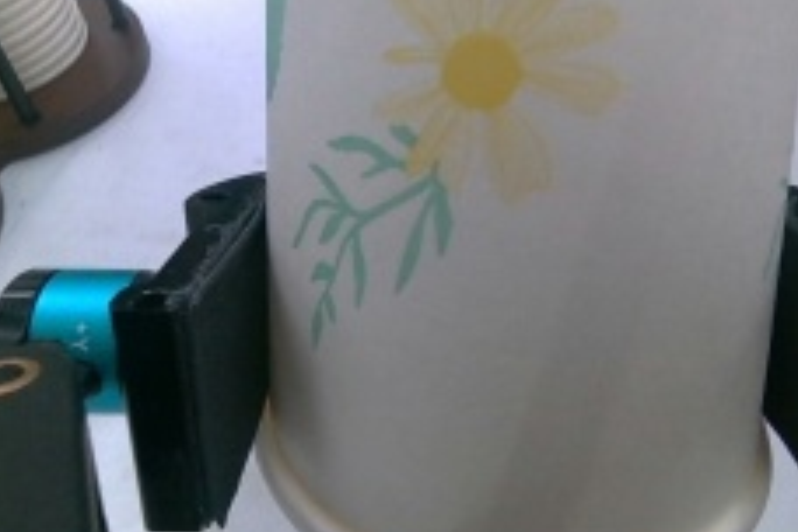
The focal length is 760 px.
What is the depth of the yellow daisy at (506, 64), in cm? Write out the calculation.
Actual size ≈ 1.7 cm
Edge pixels: (397, 64), (593, 64)
Apparent size = 593 - 397 = 196 px
Distance from the camera = focal length × actual size / apparent size = 760 × 1.7 / 196 = 6.6 cm
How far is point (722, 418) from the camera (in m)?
0.08
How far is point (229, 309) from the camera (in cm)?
8.1
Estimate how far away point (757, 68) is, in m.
0.07
